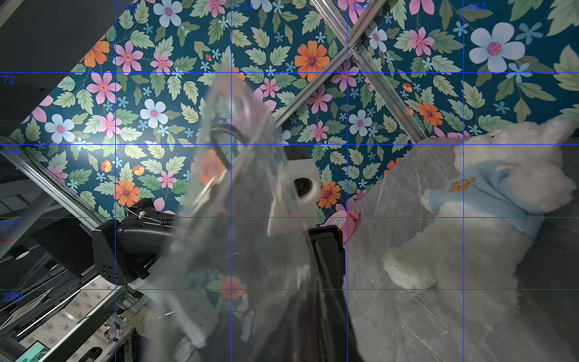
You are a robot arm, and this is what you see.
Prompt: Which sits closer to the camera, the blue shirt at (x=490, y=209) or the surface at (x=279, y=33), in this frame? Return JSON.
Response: {"answer": "blue shirt at (x=490, y=209)"}

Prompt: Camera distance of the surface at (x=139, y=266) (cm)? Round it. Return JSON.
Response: {"answer_cm": 34}

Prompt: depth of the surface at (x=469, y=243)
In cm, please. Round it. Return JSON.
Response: {"answer_cm": 25}

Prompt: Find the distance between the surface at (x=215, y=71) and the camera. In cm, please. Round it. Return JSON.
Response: {"answer_cm": 68}

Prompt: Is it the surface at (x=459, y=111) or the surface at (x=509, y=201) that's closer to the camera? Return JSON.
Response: {"answer": "surface at (x=509, y=201)"}

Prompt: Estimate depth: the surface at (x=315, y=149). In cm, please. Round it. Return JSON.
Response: {"answer_cm": 74}

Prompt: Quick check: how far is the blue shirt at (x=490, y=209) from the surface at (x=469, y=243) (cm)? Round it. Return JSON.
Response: {"answer_cm": 5}

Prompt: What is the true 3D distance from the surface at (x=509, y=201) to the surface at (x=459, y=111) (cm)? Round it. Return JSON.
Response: {"answer_cm": 36}

